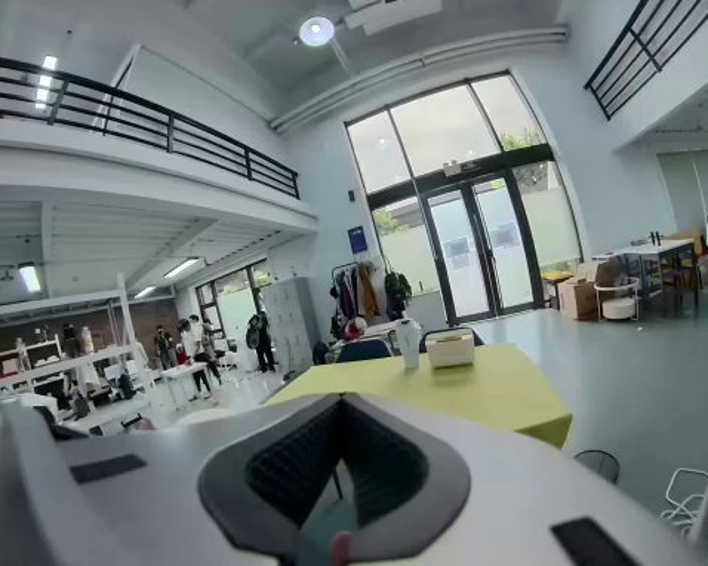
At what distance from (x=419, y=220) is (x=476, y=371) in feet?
11.306

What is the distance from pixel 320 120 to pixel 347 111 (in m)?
0.621

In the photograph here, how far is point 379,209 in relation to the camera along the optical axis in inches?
161.14

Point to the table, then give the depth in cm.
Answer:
(473, 388), 70.7 cm

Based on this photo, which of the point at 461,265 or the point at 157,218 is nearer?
the point at 157,218

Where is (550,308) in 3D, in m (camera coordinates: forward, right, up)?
(2.977, 3.206, -0.407)

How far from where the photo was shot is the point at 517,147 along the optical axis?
10.155 feet

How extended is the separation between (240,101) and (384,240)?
12.297ft

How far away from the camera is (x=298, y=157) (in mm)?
4296

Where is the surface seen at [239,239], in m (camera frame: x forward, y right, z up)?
(4.168, -2.314, 0.893)

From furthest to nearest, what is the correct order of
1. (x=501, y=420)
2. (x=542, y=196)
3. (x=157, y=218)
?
1. (x=542, y=196)
2. (x=157, y=218)
3. (x=501, y=420)

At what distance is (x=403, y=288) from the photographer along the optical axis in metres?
3.385

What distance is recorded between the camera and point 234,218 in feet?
8.599

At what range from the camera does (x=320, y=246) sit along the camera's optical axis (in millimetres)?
4261

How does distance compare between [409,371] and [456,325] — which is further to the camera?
[456,325]

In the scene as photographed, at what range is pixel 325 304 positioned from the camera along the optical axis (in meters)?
4.322

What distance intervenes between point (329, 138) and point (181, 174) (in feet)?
10.405

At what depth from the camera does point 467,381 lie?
0.770 meters
